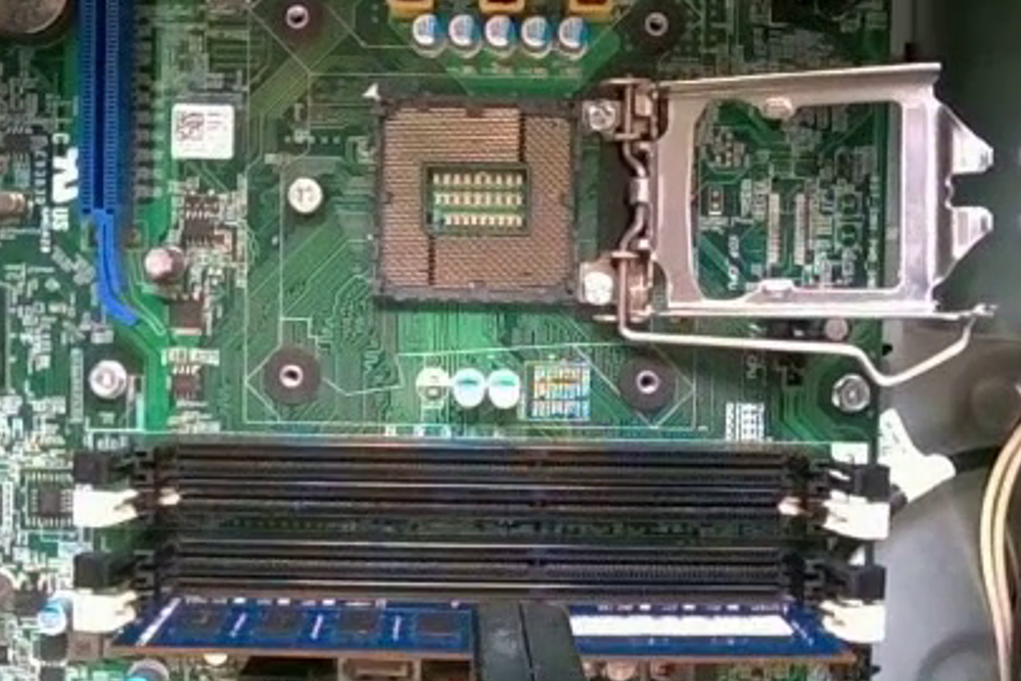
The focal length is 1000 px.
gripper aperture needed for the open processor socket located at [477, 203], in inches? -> I'd say 1.6 in.
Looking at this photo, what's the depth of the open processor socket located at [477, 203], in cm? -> 20.9 cm or so.
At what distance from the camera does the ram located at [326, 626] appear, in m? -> Roughly 0.193 m.
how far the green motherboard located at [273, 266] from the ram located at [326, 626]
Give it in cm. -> 7.4 cm
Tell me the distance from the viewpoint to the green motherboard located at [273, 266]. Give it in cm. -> 21.0 cm.
